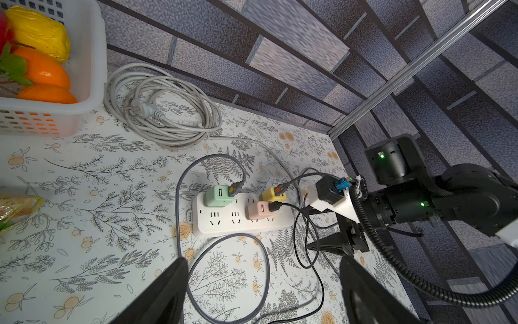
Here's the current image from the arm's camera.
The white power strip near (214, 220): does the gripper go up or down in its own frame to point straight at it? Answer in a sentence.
In the tool frame, pointing straight at the white power strip near (214, 220) requires the gripper to move down.

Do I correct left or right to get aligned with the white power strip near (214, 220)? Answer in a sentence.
Measured against the claw, the white power strip near (214, 220) lies left.

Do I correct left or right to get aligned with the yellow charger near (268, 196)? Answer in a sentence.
Measured against the claw, the yellow charger near (268, 196) lies right.

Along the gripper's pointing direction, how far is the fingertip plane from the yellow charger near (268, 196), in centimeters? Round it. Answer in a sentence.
Along the tool axis, the yellow charger near (268, 196) sits beyond the tool tip by 25 cm.

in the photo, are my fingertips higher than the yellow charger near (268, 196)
No.

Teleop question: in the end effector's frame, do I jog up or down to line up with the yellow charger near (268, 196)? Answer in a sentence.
To aim directly at the yellow charger near (268, 196), the end effector must shift, in its own frame, down.

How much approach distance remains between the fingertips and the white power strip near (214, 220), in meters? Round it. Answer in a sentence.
The white power strip near (214, 220) lies ahead of the gripper tips, along the gripper axis, by 0.18 m.

